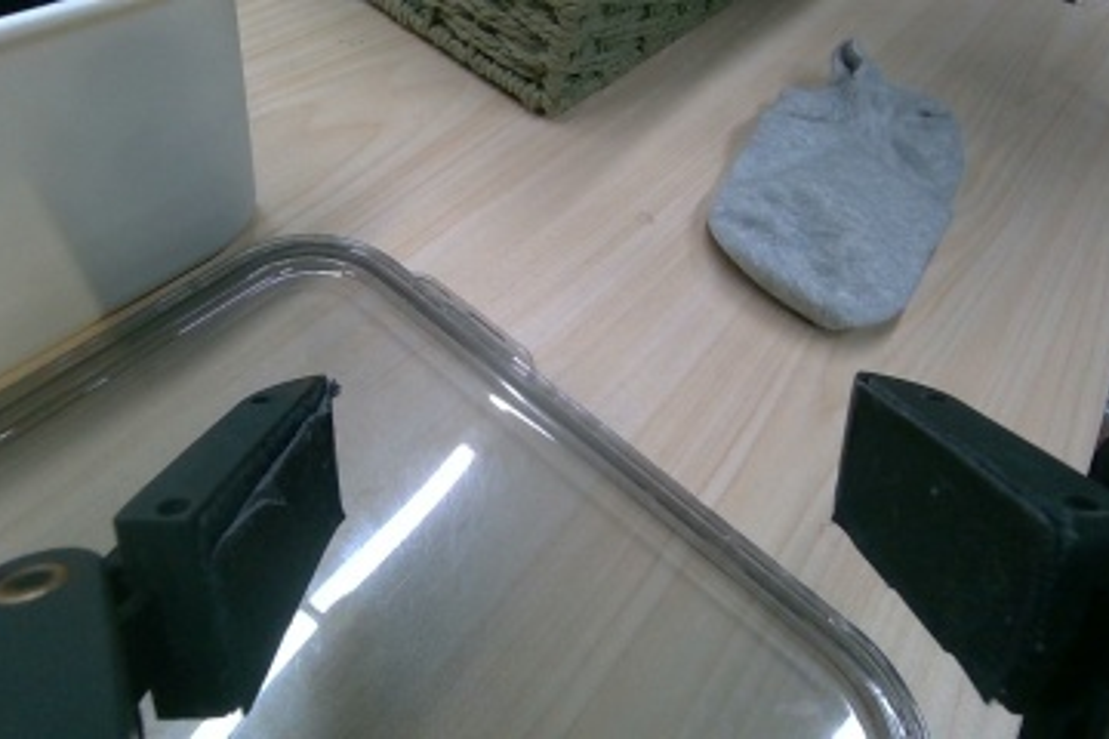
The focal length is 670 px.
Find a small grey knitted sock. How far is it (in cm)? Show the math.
Pixel: (830, 217)
Edge pixels: (759, 130), (932, 253)
Size in the image = √((932 - 759)² + (253 - 130)²) = 212 px
Physical size ≈ 7.5 cm
Distance from the camera = focal length × physical size / size in the image = 670 × 7.5 / 212 = 23.7 cm
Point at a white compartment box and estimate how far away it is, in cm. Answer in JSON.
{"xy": [63, 186], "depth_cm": 12.6}
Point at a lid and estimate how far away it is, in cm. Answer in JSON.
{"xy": [540, 601], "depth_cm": 14.4}
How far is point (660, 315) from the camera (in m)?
0.197
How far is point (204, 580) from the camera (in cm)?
6.3
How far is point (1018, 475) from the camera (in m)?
0.066
